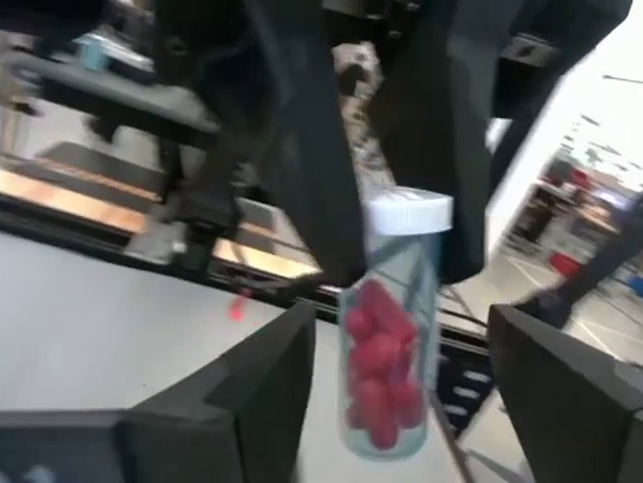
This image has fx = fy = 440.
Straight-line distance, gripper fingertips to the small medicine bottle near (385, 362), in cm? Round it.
1

